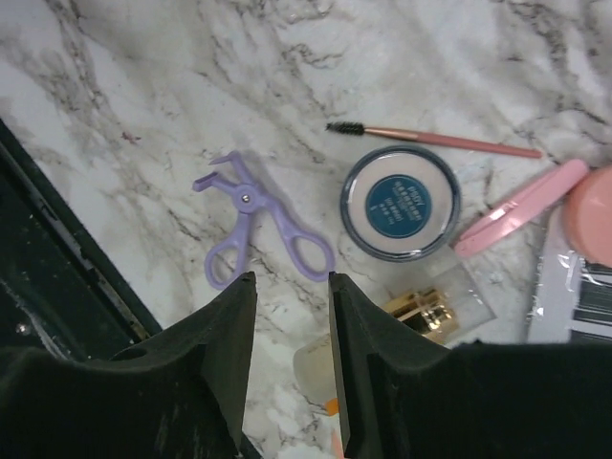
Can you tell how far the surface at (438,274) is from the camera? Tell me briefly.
The surface at (438,274) is at a depth of 22.8 cm.
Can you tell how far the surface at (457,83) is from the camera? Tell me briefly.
The surface at (457,83) is at a depth of 20.5 cm.
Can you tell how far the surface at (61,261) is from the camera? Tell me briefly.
The surface at (61,261) is at a depth of 29.1 cm.
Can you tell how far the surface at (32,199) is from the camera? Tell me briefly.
The surface at (32,199) is at a depth of 28.9 cm.
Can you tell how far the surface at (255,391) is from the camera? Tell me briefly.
The surface at (255,391) is at a depth of 27.6 cm.
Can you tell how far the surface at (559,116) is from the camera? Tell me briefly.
The surface at (559,116) is at a depth of 19.7 cm.
